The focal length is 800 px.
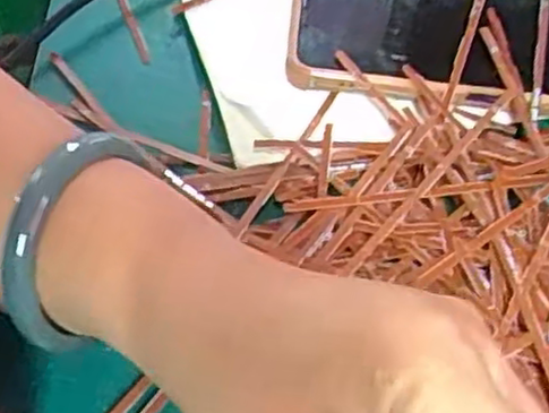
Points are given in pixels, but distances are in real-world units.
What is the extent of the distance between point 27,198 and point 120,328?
0.048 metres

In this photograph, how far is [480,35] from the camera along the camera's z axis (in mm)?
381

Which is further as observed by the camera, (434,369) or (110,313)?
(110,313)

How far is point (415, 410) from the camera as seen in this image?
0.604 feet

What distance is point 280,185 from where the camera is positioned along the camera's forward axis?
1.090 ft

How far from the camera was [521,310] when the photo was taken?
0.978ft

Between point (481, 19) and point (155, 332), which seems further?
point (481, 19)

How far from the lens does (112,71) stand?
38.5cm

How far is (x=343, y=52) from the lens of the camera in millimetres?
372

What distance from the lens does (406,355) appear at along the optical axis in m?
0.188

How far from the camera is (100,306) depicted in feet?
0.758

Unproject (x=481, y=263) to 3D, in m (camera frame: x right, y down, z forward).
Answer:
(0.080, 0.022, 0.314)

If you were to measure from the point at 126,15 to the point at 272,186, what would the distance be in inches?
5.13

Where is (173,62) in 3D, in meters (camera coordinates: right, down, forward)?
(-0.048, -0.068, 0.382)

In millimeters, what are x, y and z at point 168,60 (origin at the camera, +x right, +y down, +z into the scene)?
(-51, -70, 384)

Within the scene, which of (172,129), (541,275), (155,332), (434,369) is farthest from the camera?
(172,129)

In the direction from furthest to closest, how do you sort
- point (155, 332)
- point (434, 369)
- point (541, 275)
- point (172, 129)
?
point (172, 129), point (541, 275), point (155, 332), point (434, 369)

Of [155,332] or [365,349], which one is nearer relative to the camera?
[365,349]

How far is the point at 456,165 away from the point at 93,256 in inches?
6.72

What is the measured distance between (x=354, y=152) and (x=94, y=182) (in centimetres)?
13.7

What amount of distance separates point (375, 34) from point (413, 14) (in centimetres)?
2.5

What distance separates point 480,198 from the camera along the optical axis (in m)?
0.327

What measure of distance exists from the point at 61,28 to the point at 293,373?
250 mm
